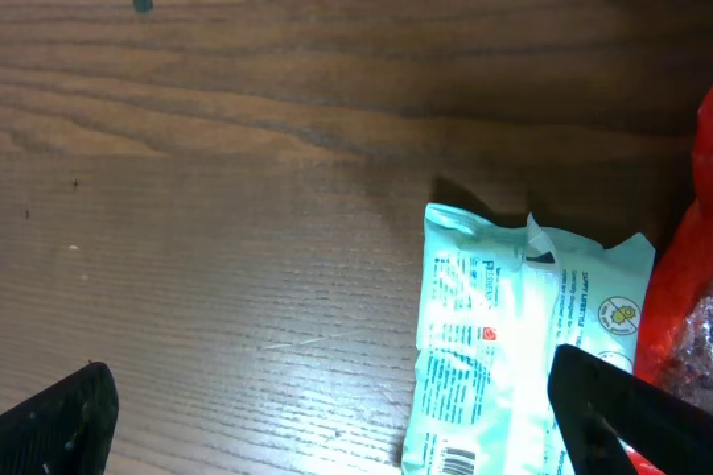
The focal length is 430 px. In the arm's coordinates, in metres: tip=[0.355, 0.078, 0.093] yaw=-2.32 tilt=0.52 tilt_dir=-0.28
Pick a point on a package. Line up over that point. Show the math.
Package: pixel (527, 290)
Spot straight below the gripper: (379, 320)
Error right in the picture ≈ 0.057 m
Error up in the picture ≈ 0.017 m
Picture right, in the arm's axes = (cos(yaw), sin(yaw)) = (cos(-2.32), sin(-2.32)) = (-0.681, -0.732)
Picture up, in the arm's axes = (-sin(yaw), cos(yaw)) = (0.732, -0.681)
Move = error right · picture right + error up · picture up = 0.057 · (-0.681, -0.732) + 0.017 · (0.732, -0.681) = (-0.026, -0.053) m
Goal = tip + move = (0.355, 0.078) + (-0.026, -0.053) = (0.329, 0.025) m
Distance to move = √((-0.026)² + (-0.053)²) = 0.059 m
Lined up before the move (within 0.02 m)? 0.059 ≥ 0.02, so no
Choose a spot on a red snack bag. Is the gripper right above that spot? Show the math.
Red snack bag: pixel (691, 360)
Spot straight below the gripper: (379, 320)
Error right in the picture ≈ 0.111 m
Error up in the picture ≈ -0.006 m
Picture right, in the arm's axes = (cos(yaw), sin(yaw)) = (cos(-2.32), sin(-2.32)) = (-0.681, -0.732)
Picture up, in the arm's axes = (-sin(yaw), cos(yaw)) = (0.732, -0.681)
Move = error right · picture right + error up · picture up = 0.111 · (-0.681, -0.732) + (-0.006) · (0.732, -0.681) = (-0.080, -0.077) m
Goal = tip + move = (0.355, 0.078) + (-0.080, -0.077) = (0.275, 0.001) m
Distance to move = √((-0.080)² + (-0.077)²) = 0.111 m
Lined up (within 0.02 m)? 0.111 ≥ 0.02, so no
